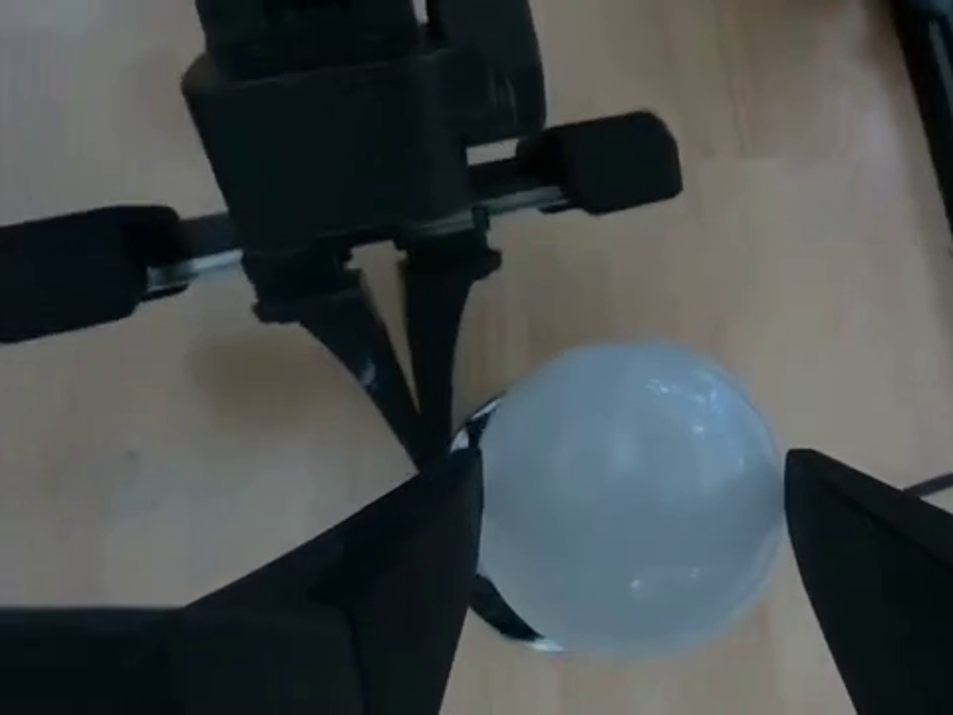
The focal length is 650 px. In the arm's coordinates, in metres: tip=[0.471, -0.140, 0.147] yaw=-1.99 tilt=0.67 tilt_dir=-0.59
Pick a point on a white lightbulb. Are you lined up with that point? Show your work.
White lightbulb: at (632, 455)
Going straight down, the gripper lands at: (631, 470)
Offset right in the image ~ 0.000 m
Offset up in the image ~ 0.002 m
Image right, in the arm's axes = (cos(yaw), sin(yaw)) = (cos(-1.99), sin(-1.99)) = (-0.407, -0.913)
Image up, in the arm's axes = (-sin(yaw), cos(yaw)) = (0.913, -0.407)
Move = offset right * image right + offset up * image up = 0.000 * (-0.407, -0.913) + 0.002 * (0.913, -0.407) = (0.002, -0.001) m
Target = tip + move = (0.471, -0.140) + (0.002, -0.001) = (0.473, -0.141) m
Length of the move = sqrt(0.002**2 + (-0.001)**2) = 0.002 m
Lined up (within 0.02 m)? 0.002 < 0.02, so yes
